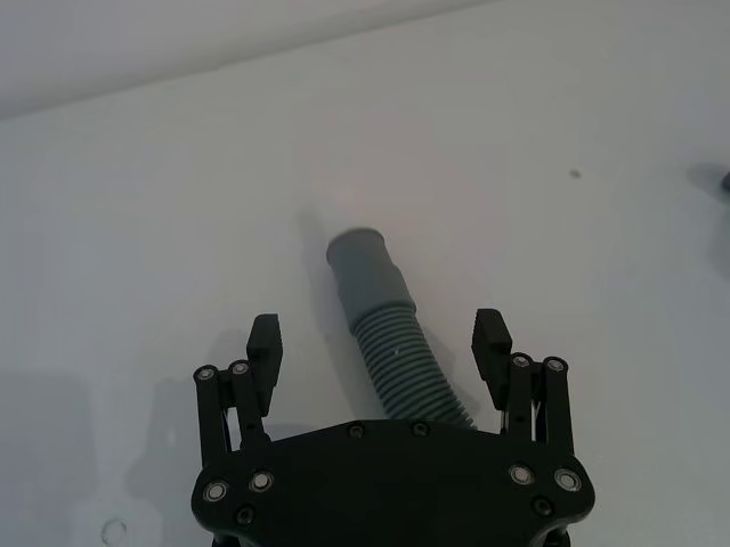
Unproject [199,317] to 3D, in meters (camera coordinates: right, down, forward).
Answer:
(-0.077, 0.019, 0.208)

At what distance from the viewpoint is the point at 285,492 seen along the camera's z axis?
0.10 metres

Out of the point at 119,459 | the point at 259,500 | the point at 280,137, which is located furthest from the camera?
the point at 280,137

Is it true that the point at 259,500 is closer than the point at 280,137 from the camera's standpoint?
Yes

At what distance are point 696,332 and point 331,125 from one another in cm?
21.4

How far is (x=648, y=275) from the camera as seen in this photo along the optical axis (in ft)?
0.71

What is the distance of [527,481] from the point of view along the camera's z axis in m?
0.10

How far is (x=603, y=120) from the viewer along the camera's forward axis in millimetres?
281

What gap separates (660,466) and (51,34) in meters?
0.38

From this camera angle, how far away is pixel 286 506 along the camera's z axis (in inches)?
3.84

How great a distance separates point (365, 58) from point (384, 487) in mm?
276

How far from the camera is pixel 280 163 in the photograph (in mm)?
250

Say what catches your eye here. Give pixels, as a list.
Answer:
- cuff (362, 264)

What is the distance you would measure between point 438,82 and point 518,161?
0.08 m

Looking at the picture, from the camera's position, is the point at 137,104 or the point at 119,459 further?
the point at 137,104

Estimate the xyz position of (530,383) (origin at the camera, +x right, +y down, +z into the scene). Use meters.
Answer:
(0.054, 0.035, 0.143)

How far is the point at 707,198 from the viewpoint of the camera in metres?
0.26

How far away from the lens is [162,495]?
17.1 centimetres
